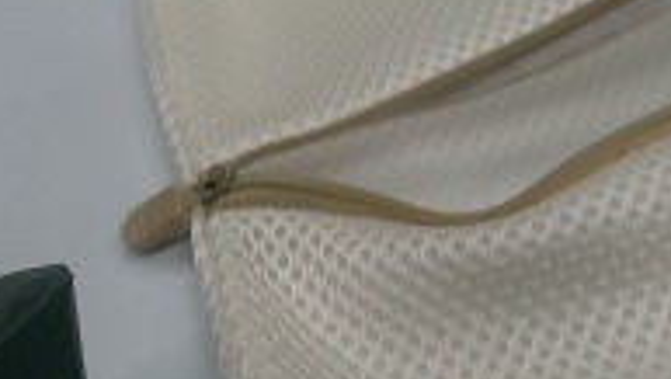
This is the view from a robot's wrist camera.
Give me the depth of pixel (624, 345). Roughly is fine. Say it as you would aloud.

Fourteen centimetres

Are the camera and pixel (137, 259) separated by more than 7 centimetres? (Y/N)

Y

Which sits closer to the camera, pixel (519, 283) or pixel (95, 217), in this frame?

Pixel (519, 283)

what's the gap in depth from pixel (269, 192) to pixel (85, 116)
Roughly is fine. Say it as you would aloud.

Three centimetres

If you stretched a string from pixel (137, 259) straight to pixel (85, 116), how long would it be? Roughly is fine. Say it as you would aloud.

Five centimetres

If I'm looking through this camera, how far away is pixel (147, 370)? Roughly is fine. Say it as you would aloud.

Fifteen centimetres

